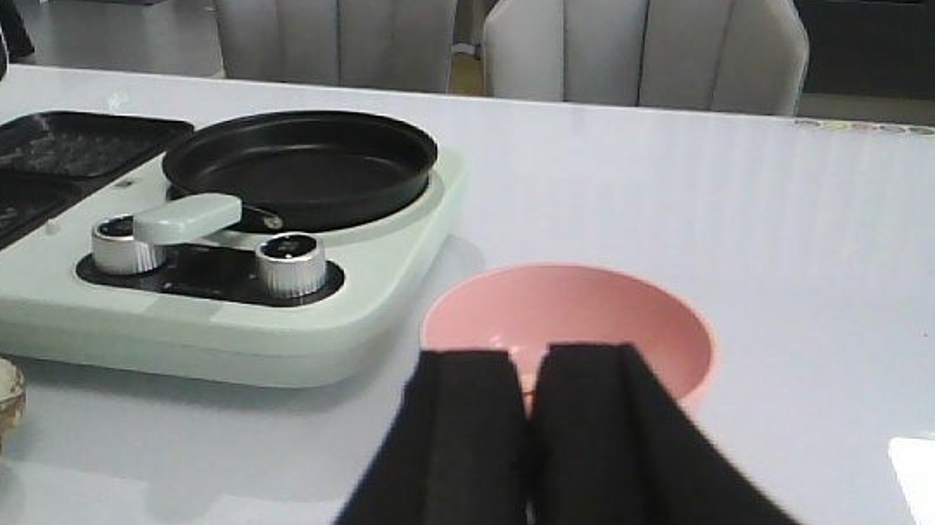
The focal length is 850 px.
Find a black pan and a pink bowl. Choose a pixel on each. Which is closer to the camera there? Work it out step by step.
Black pan: at (308, 171), depth ≈ 55.8 cm
Pink bowl: at (519, 309), depth ≈ 42.9 cm
Comparison: 42.9 < 55.8
Answer: pink bowl
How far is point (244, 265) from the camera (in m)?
0.425
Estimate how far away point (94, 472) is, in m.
0.375
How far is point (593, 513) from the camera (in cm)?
8.4
